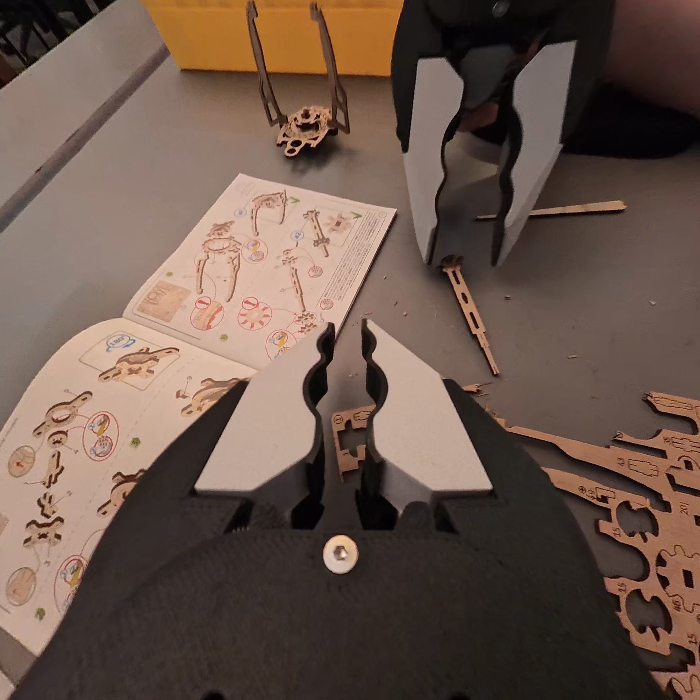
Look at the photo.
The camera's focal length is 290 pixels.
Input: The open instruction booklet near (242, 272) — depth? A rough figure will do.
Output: about 21 centimeters
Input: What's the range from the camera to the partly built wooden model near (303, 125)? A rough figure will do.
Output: about 25 centimeters
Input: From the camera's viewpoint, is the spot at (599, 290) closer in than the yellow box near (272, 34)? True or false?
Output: true
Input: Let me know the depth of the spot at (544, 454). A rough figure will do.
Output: about 15 centimeters
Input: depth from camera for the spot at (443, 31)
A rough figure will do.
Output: about 15 centimeters
